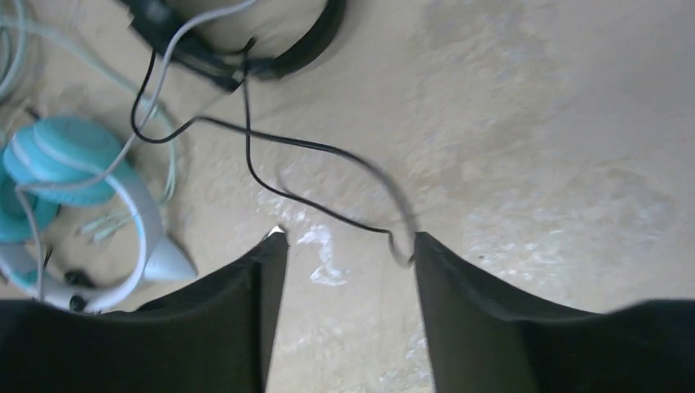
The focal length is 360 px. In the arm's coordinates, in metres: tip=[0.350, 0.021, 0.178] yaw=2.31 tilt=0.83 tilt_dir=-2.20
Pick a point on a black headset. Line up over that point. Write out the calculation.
Black headset: pixel (157, 20)
Spot straight below the gripper: (394, 203)
Offset right in the image ≈ -0.173 m
Offset up in the image ≈ 0.144 m
Image right, in the arm's axes = (cos(yaw), sin(yaw)) = (cos(2.31), sin(2.31)) = (-0.674, 0.739)
Image up, in the arm's axes = (-sin(yaw), cos(yaw)) = (-0.739, -0.674)
Move = offset right * image right + offset up * image up = -0.173 * (-0.674, 0.739) + 0.144 * (-0.739, -0.674) = (0.010, -0.225) m
Target = tip + move = (0.350, 0.021) + (0.010, -0.225) = (0.360, -0.204) m
Length of the move = sqrt(0.010^2 + (-0.225)^2) = 0.225 m
Lined up before the move (within 0.02 m)? 0.225 >= 0.02, so no
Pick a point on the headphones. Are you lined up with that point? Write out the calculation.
Headphones: pixel (61, 151)
Spot straight below the gripper: (394, 203)
Offset right in the image ≈ -0.268 m
Offset up in the image ≈ 0.046 m
Image right, in the arm's axes = (cos(yaw), sin(yaw)) = (cos(2.31), sin(2.31)) = (-0.674, 0.739)
Image up, in the arm's axes = (-sin(yaw), cos(yaw)) = (-0.739, -0.674)
Move = offset right * image right + offset up * image up = -0.268 * (-0.674, 0.739) + 0.046 * (-0.739, -0.674) = (0.147, -0.229) m
Target = tip + move = (0.350, 0.021) + (0.147, -0.229) = (0.497, -0.208) m
Length of the move = sqrt(0.147^2 + (-0.229)^2) = 0.272 m
Lined up (within 0.02 m)? 0.272 >= 0.02, so no
